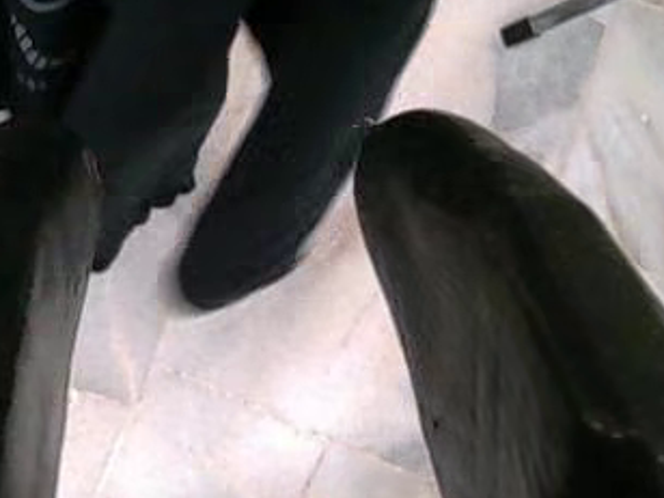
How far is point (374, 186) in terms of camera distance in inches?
3.80

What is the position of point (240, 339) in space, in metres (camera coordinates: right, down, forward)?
(-0.089, 0.087, 0.837)

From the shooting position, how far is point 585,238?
0.07m

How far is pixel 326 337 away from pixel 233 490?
173 millimetres

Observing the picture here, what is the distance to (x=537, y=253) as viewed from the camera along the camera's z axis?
0.07 metres

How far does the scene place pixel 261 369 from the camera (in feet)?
2.76

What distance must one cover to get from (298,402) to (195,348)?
0.383ft

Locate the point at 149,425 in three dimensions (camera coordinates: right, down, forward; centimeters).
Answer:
(-16.9, 16.4, 79.5)

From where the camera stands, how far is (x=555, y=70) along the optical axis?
1010 mm

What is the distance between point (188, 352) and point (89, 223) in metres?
0.74

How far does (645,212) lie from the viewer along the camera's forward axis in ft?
3.40

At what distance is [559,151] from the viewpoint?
1.00 m

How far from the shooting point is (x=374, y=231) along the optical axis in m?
0.10

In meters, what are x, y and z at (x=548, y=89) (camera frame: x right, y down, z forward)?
(0.237, -0.177, 1.004)

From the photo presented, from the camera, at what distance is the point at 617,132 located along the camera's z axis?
40.65 inches

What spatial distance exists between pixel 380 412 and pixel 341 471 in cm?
7.0
